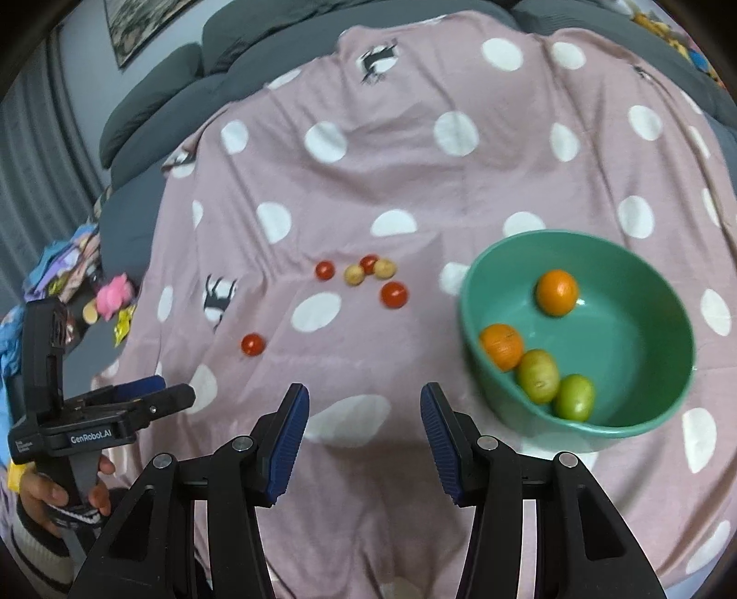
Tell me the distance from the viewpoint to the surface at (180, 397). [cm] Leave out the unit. 16.7
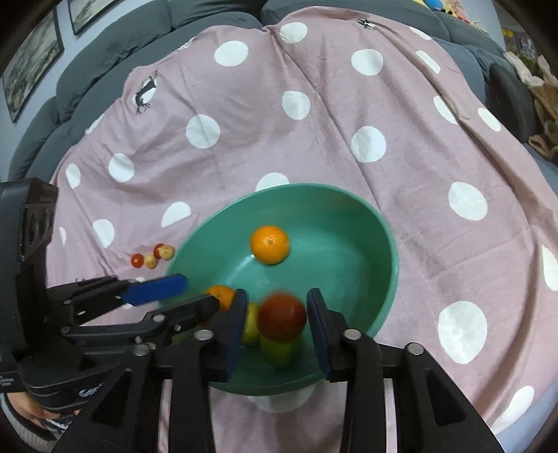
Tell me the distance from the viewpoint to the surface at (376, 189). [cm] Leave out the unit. 31.0
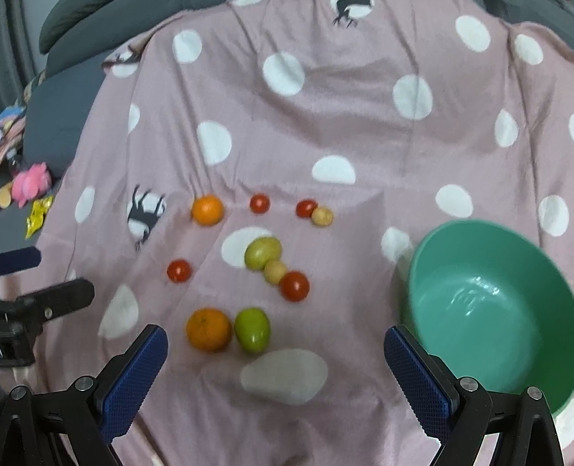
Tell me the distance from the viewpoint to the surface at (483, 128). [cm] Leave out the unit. 34.1
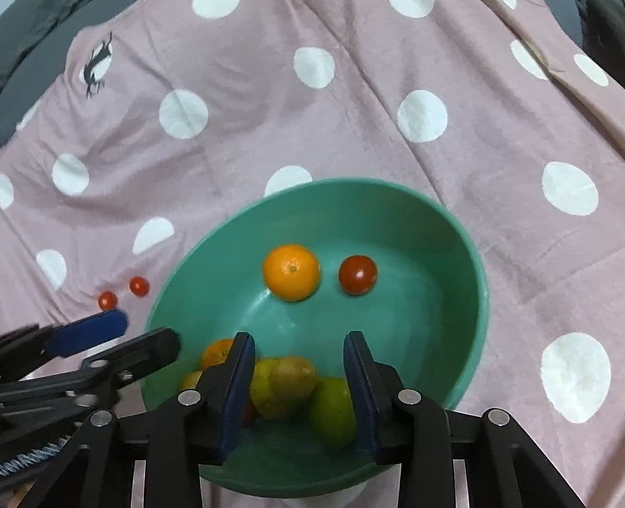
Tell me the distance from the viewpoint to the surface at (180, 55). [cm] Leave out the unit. 31.3
